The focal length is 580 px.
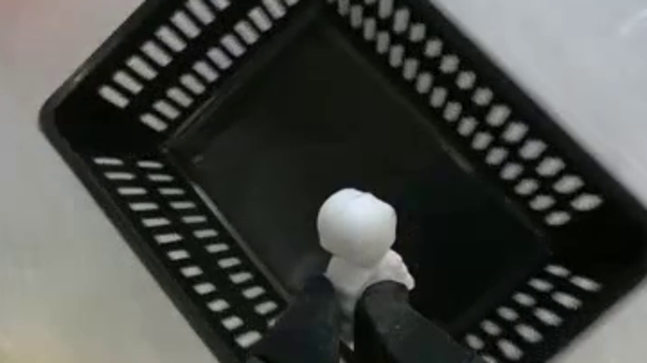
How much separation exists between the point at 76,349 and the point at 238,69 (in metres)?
0.13

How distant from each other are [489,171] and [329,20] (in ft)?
0.27

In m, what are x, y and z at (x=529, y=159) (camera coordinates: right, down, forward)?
(0.060, -0.006, 0.175)

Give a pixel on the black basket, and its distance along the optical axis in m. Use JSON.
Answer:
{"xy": [356, 146], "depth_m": 0.216}

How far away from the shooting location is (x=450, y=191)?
0.679 ft

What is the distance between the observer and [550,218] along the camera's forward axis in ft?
0.62

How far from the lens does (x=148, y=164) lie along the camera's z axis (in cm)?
21.5

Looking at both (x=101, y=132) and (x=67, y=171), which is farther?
(x=67, y=171)

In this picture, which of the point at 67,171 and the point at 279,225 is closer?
the point at 279,225

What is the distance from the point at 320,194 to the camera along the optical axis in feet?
0.71

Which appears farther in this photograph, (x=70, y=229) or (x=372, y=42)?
(x=70, y=229)

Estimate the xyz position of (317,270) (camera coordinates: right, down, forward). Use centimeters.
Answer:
(-0.3, 3.2, 21.1)

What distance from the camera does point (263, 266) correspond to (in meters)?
0.21

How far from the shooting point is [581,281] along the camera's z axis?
16.4cm

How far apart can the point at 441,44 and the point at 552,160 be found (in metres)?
0.04

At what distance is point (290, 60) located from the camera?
0.23 meters

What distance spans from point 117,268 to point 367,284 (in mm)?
155

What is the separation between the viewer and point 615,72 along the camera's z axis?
0.681ft
